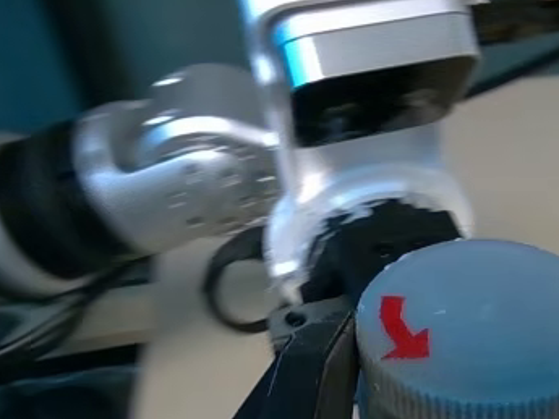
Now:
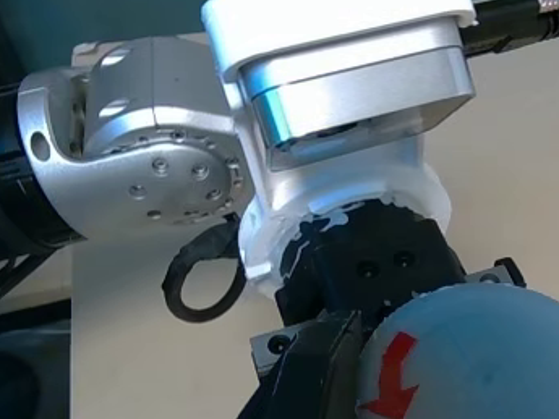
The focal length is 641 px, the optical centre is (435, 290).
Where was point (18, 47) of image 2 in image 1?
hidden
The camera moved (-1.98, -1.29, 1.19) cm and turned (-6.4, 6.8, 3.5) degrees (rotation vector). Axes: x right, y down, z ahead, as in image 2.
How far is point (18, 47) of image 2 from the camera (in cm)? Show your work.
In image 1: hidden, so can't triangulate
Depth by eye ≈ 106.7 cm
